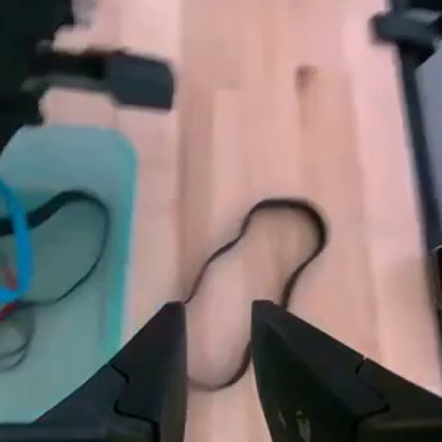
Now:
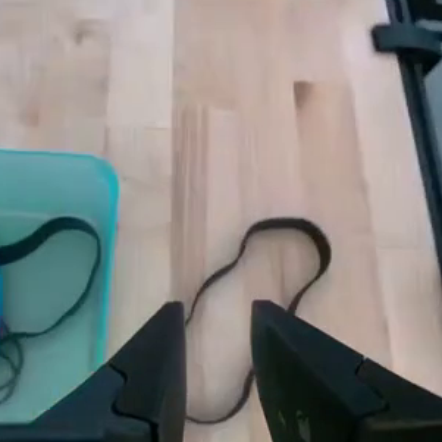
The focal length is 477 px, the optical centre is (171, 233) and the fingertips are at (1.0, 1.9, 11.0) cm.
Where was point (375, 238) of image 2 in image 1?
[367, 221]
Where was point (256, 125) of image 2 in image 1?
[259, 107]
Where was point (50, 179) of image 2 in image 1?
[68, 152]
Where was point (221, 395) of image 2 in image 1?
[223, 363]
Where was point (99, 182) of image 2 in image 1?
[114, 157]
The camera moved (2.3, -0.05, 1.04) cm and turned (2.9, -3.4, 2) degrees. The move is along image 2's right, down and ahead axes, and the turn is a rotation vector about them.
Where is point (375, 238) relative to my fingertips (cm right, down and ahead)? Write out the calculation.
In image 1: (367, 221)
Lens distortion: small
Without the rotation = (367, 221) rotated by (-2.9, 3.4, -2) degrees = (401, 238)
Disparity in x = 401 − 375 = 26 px
Pixels from centre = 401 − 171 = 230 px
Depth = (focal length × move right − pixels from centre × move ahead) / disparity = (477 × 2.3 − 230 × 1.04) / 26 = (1097.1 − 239.2) / 26 = 857.9 / 26 = 33.0 cm
Right of the camera = (x − centre x) × depth / focal length = (375 − 171) × 33.0 / 477 = 14.1 cm
Down from the camera = (y − centre y) × depth / focal length = (238 − 233) × 33.0 / 477 = 0.3 cm
Offset = (right, down, depth) − fingertips = (14.1, 0.3, 33.0) − (1.0, 1.9, 11.0) = (13.1, -1.6, 22.0) cm
Between the fingers? no
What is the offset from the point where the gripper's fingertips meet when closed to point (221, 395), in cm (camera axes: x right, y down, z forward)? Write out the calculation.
In image 1: (223, 363)
Lens distortion: small
Without the rotation = (223, 363) rotated by (-2.9, 3.4, -2) degrees = (258, 388)
Disparity in x = 258 − 221 = 37 px
Pixels from centre = 258 − 171 = 87 px
Depth = (focal length × move right − pixels from centre × move ahead) / disparity = (477 × 2.3 − 87 × 1.04) / 37 = (1097.1 − 90.48) / 37 = 1006.62 / 37 = 27.2 cm
Right of the camera = (x − centre x) × depth / focal length = (221 − 171) × 27.2 / 477 = 2.9 cm
Down from the camera = (y − centre y) × depth / focal length = (395 − 233) × 27.2 / 477 = 9.2 cm
Offset = (right, down, depth) − fingertips = (2.9, 9.2, 27.2) − (1.0, 1.9, 11.0) = (1.9, 7.3, 16.2) cm
Between the fingers? no
